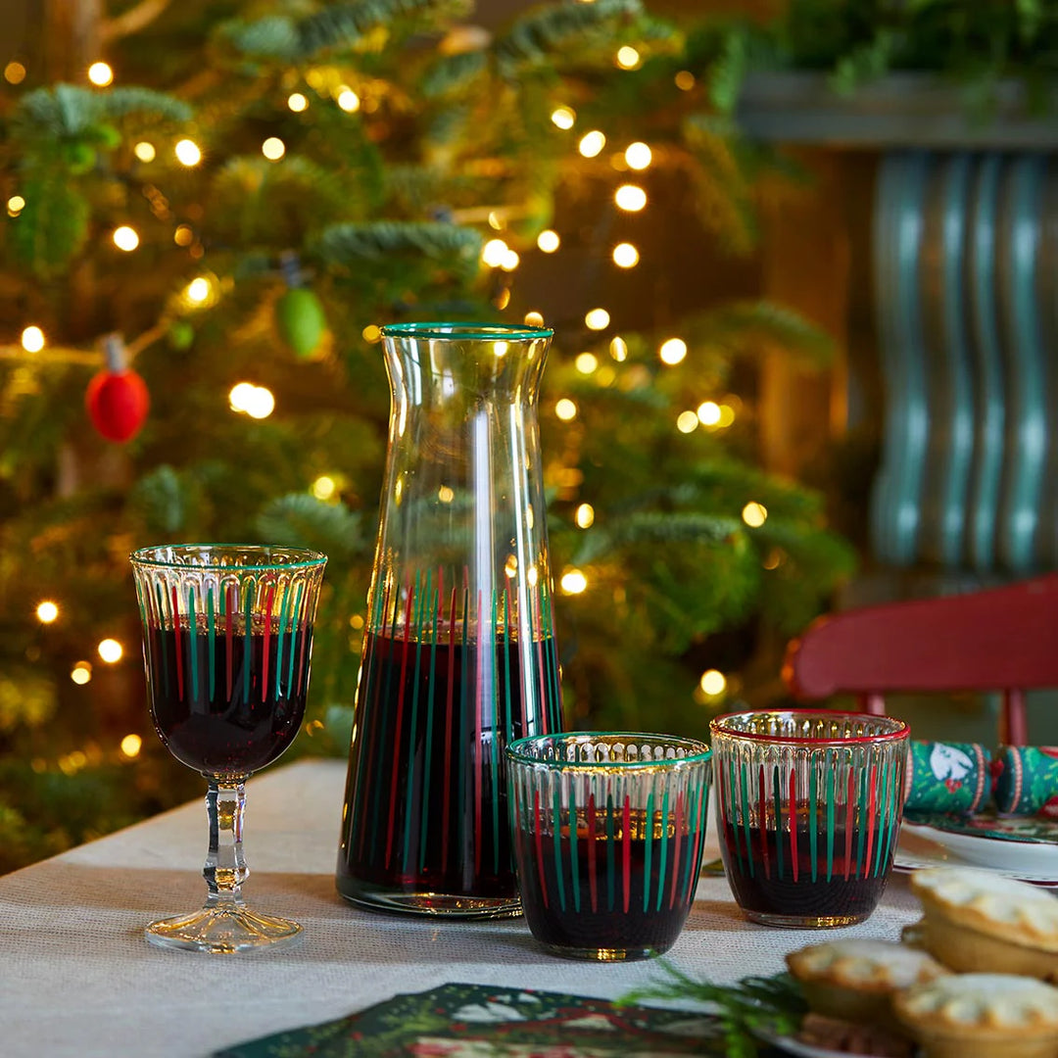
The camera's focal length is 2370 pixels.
The estimated depth of the wine glass at (225, 702) from the camera is 960mm.
Between point (982, 668) and the glass carafe at (452, 624), the one that comes first in depth is the glass carafe at (452, 624).
From where the picture was taken, the glass tumbler at (608, 838) is about 916mm away.
The Euclidean distance from the glass tumbler at (608, 838) to the glass carafe at (452, 624) measures 130mm.
